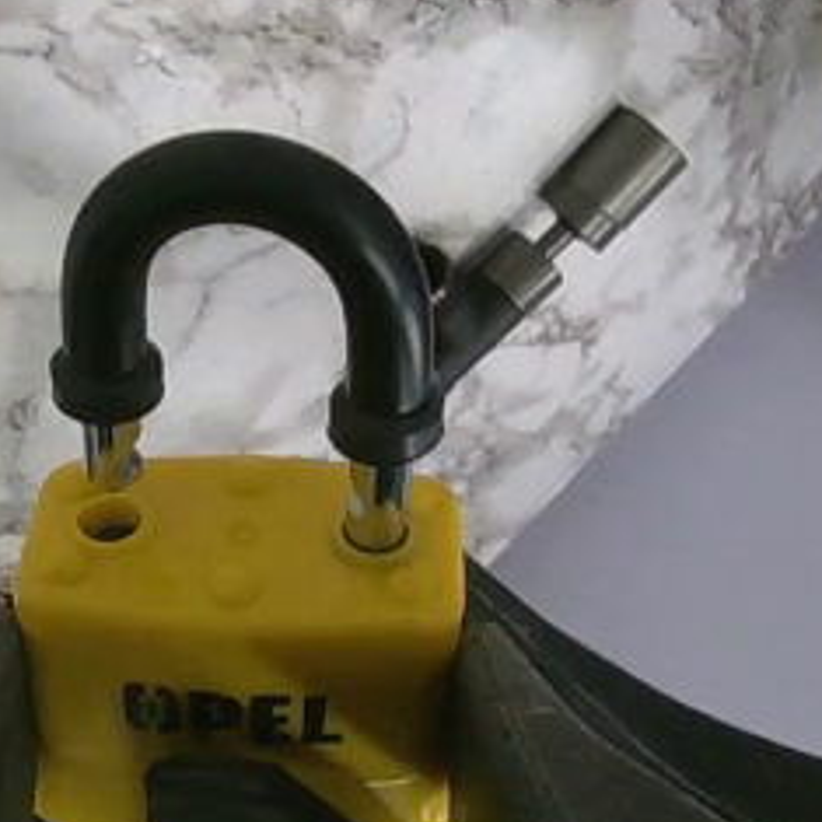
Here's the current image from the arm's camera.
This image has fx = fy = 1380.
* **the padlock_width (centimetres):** 4
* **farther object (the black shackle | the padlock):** padlock
